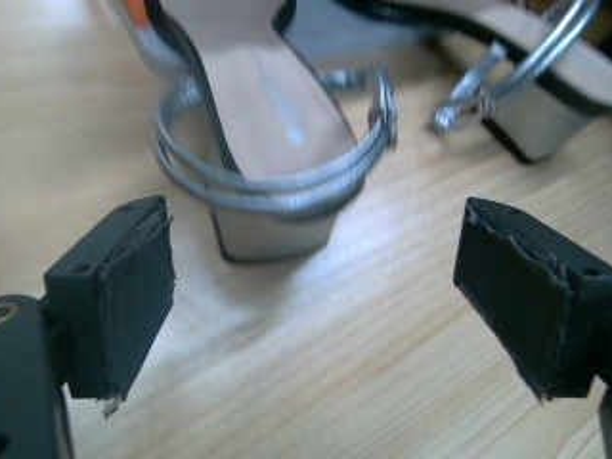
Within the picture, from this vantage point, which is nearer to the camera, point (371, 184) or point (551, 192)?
point (371, 184)

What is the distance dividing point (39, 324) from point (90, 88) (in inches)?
6.63

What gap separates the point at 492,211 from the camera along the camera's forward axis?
97mm

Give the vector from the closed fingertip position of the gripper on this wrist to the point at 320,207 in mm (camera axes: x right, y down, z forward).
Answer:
(4, -3, 30)

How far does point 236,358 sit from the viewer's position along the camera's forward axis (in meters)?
0.159

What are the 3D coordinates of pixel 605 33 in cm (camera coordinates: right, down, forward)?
(21.2, -13.9, 30.1)

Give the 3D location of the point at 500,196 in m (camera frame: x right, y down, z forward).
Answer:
(0.112, -0.019, 0.244)

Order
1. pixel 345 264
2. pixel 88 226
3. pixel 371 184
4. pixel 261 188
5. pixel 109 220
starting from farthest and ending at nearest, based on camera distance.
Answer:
pixel 371 184 > pixel 345 264 > pixel 88 226 > pixel 261 188 > pixel 109 220

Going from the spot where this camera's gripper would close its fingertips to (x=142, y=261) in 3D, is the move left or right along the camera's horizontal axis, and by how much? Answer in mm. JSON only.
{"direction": "left", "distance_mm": 34}

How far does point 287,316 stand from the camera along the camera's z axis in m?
0.173

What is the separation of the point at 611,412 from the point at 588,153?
27.4 centimetres

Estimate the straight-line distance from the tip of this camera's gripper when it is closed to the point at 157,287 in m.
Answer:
0.041

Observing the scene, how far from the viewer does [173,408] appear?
0.145 metres

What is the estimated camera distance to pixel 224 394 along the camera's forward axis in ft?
0.498

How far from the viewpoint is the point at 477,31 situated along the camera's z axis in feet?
0.798

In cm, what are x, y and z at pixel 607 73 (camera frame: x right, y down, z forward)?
(16.9, -8.7, 23.8)

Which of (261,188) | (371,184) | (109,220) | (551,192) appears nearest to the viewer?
(109,220)

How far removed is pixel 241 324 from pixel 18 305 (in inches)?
4.12

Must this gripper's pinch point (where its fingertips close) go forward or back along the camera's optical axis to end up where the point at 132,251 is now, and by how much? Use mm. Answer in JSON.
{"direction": "back", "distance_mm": 29}

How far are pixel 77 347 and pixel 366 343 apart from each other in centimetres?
12.9

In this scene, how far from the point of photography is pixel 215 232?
0.592ft

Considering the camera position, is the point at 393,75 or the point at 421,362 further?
the point at 393,75

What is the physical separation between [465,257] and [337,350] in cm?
8.5

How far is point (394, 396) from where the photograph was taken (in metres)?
0.170

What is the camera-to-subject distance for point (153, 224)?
0.091 metres
